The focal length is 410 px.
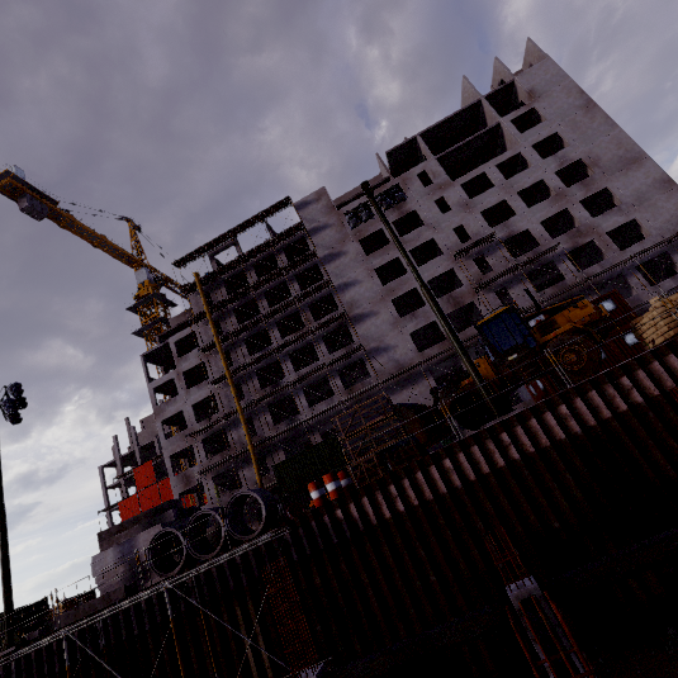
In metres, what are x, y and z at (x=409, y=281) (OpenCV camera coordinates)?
(7.13, -5.78, 40.92)

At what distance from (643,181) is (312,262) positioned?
32.5m

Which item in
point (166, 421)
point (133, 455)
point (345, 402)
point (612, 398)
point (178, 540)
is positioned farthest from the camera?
point (133, 455)

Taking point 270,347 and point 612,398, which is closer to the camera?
point 612,398

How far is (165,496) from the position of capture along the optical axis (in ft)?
216

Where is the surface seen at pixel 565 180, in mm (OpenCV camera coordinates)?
(24330, -17039, 43430)

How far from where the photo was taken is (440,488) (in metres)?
13.1

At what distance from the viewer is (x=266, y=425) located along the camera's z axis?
40.8 meters

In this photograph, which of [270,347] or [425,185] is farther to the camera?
[425,185]

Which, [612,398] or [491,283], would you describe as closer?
[612,398]

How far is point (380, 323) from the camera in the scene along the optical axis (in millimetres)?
40526

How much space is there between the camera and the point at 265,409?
41.3 metres

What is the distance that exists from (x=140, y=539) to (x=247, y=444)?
1923cm

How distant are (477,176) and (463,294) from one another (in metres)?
13.4

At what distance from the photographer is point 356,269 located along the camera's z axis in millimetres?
42954

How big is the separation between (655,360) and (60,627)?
23023mm

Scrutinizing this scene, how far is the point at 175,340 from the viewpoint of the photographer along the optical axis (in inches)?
1840

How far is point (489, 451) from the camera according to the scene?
516 inches

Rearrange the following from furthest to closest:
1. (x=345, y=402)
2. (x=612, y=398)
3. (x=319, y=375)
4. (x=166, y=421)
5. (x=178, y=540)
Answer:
(x=166, y=421), (x=319, y=375), (x=345, y=402), (x=178, y=540), (x=612, y=398)

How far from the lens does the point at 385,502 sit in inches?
529

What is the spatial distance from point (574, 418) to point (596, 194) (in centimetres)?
3677

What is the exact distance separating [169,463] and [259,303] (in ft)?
63.3

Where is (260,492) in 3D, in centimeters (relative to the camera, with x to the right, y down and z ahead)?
(-303, 588, 1562)
